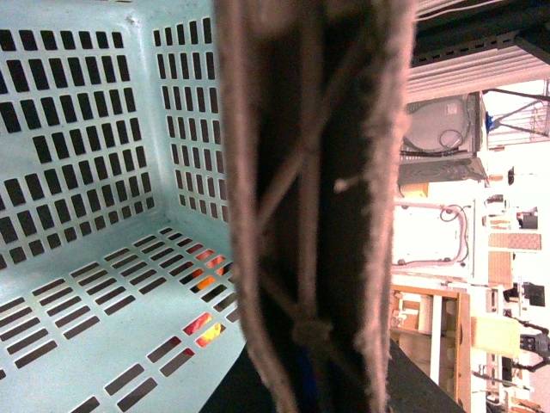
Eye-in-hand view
measured depth of the spot at (120,371): 227 mm
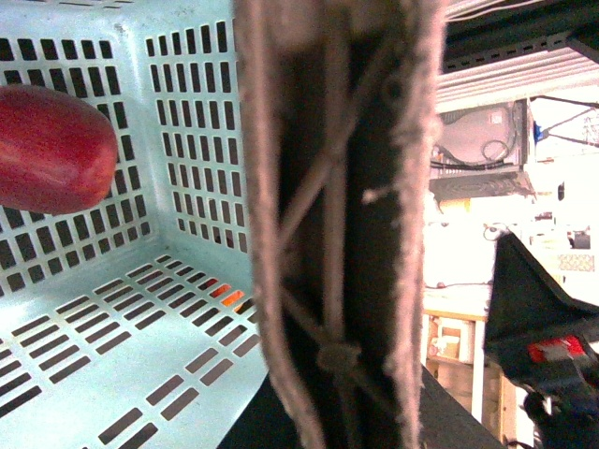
measured depth of the spot at (92,49): 259 mm
